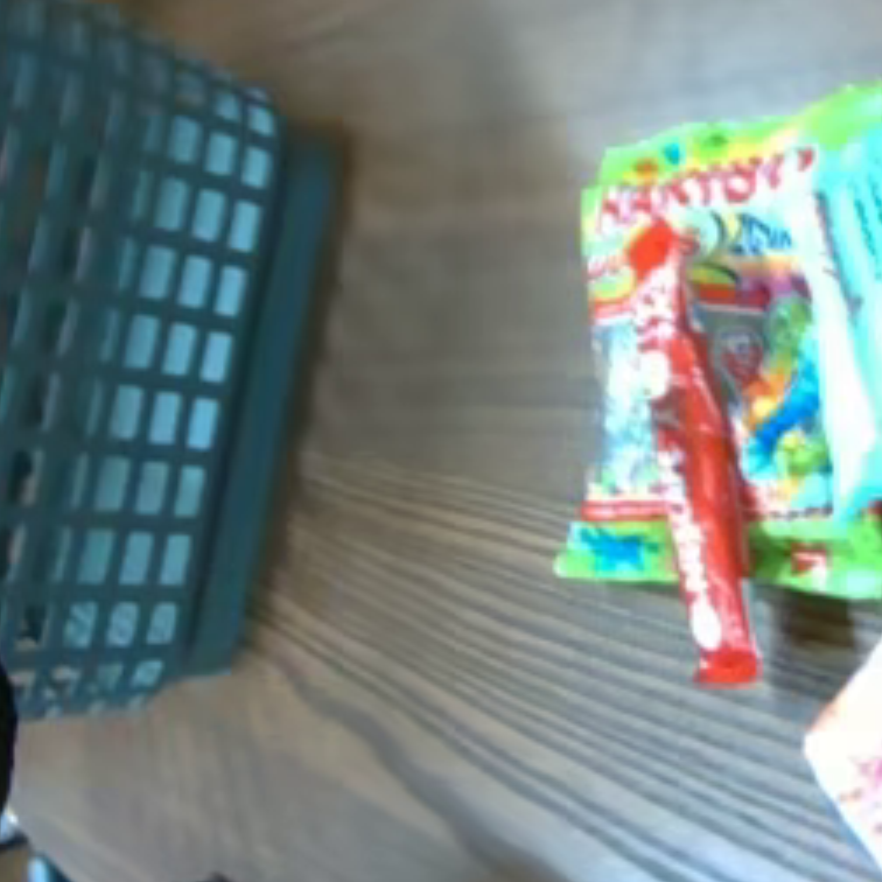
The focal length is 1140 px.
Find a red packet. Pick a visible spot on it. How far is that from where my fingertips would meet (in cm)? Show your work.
Where the fingertips would meet: pixel (554, 710), depth ~ 9.5 cm
Red packet: pixel (701, 491), depth ~ 36.7 cm
Forward = object depth - fingertip depth = 36.7 - 9.5 = 27.2 cm
Right of the fingertips ~ 4.7 cm
Down from the fingertips ~ 2.9 cm
Distance = sqrt(forward**2 + right**2 + down**2) = sqrt(27.2**2 + 4.7**2 + 2.9**2) = 27.8 cm
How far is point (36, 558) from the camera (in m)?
0.529
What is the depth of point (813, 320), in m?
0.346
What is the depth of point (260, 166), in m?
0.621
